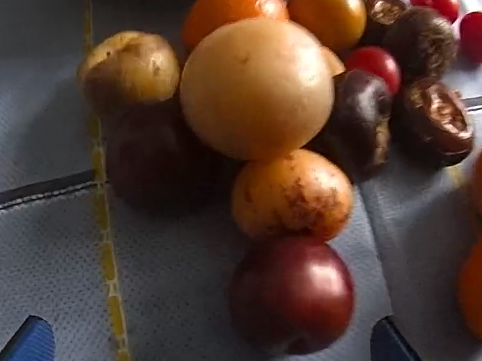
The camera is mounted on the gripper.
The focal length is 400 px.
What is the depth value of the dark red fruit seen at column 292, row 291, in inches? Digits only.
4.3
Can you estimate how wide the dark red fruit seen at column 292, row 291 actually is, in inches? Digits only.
1.5
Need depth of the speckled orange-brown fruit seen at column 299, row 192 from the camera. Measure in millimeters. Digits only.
116
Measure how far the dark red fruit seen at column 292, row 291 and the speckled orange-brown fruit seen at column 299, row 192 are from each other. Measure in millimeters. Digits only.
29
